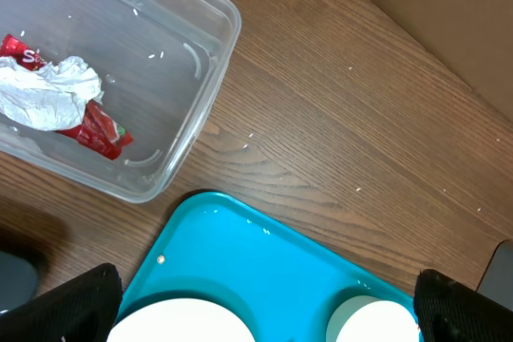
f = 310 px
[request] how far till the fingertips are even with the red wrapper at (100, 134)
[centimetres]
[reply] 21.1 centimetres.
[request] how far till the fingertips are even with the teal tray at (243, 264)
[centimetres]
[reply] 21.4 centimetres.
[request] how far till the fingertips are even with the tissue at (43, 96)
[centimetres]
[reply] 19.4 centimetres.
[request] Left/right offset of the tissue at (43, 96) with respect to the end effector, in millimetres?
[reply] 195 millimetres to the left.
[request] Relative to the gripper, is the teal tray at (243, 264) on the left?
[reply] Yes.
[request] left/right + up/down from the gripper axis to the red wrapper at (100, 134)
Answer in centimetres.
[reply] 16.3 centimetres to the left and 2.6 centimetres down.
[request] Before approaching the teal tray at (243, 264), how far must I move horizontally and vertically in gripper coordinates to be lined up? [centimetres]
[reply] 3.0 centimetres to the left and 19.1 centimetres down.
